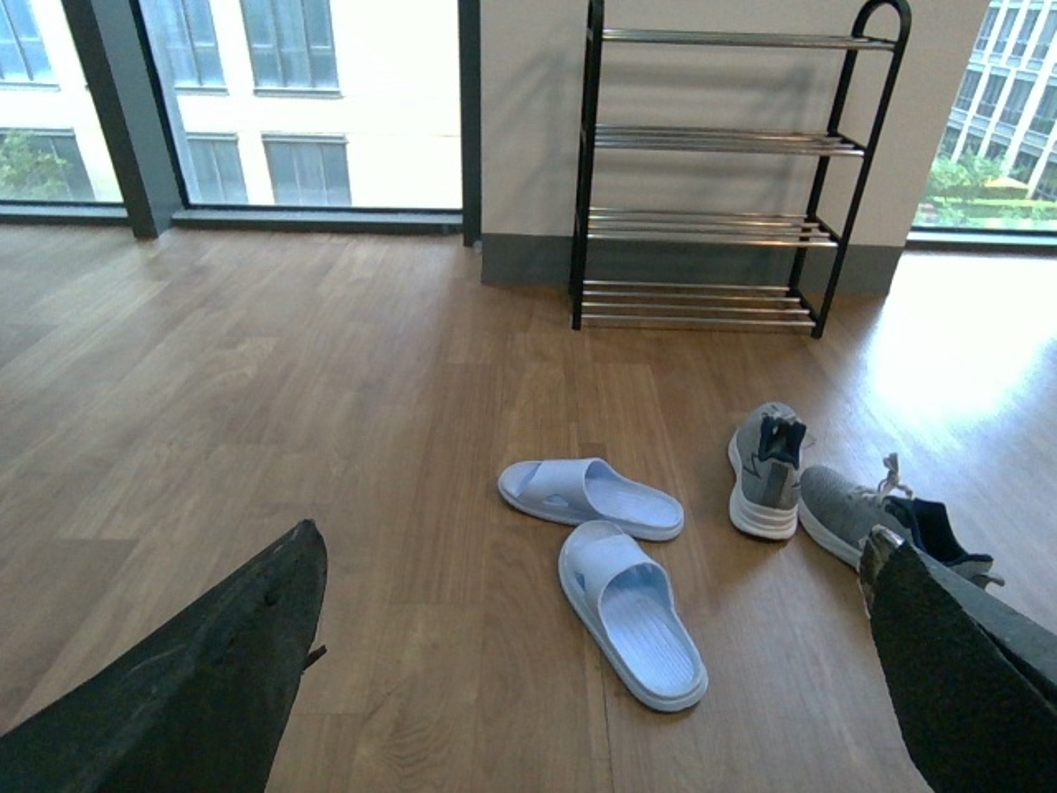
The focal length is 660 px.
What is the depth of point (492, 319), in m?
1.341
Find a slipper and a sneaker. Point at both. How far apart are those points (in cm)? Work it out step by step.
Slipper: at (618, 590), depth ≈ 72.7 cm
Sneaker: at (765, 445), depth ≈ 83.1 cm
Offset in the image plane ≈ 25.2 cm
Depth offset = 83.1 − 72.7 = 10.4 cm
Total distance = √(offset in the image plane² + depth offset²) = √(25.2² + 10.4²) = 27.3 cm
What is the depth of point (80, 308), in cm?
136.9
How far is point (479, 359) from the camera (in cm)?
119.7
